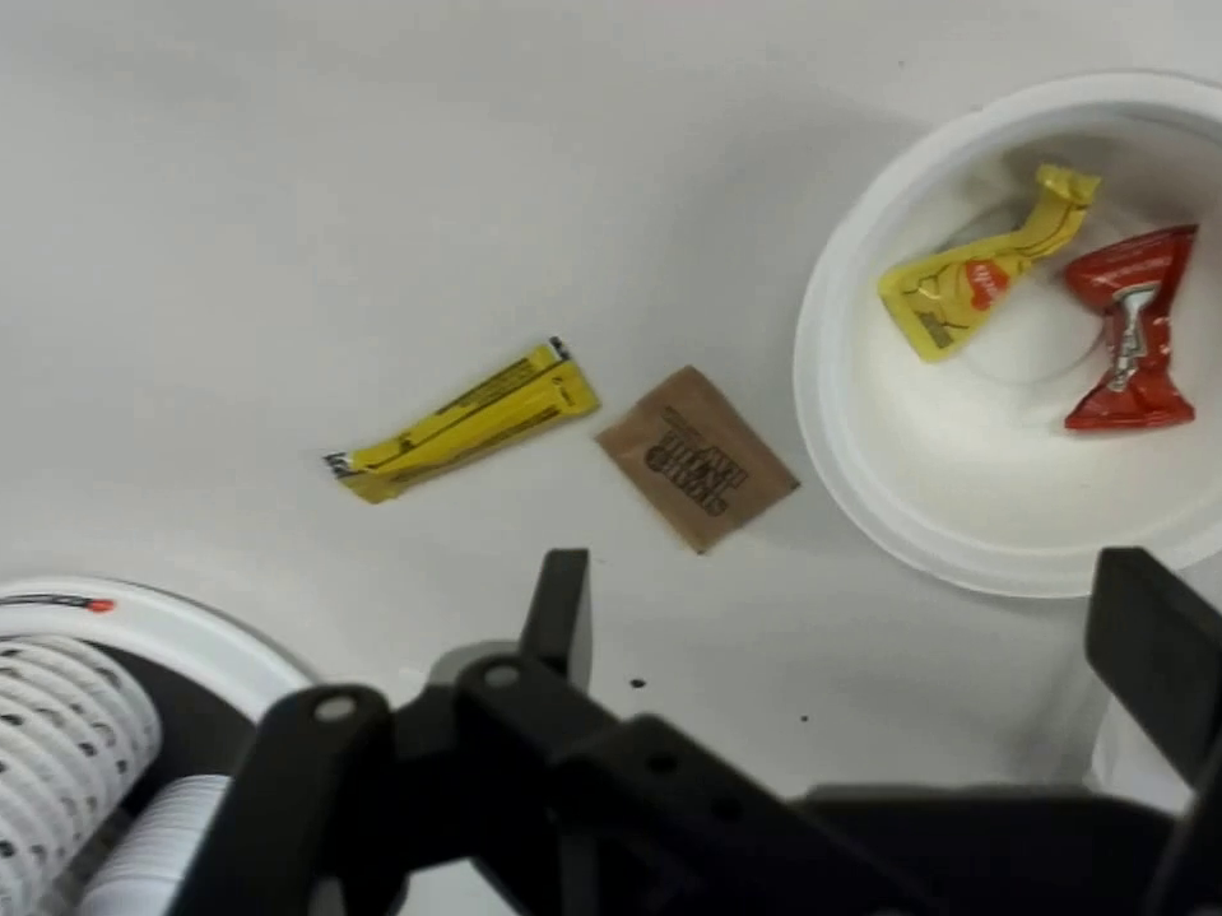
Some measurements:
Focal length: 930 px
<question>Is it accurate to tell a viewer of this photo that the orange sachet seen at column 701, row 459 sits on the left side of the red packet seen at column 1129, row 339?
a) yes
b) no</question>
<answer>a)</answer>
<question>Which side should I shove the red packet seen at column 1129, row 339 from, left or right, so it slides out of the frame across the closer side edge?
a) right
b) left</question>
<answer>b)</answer>
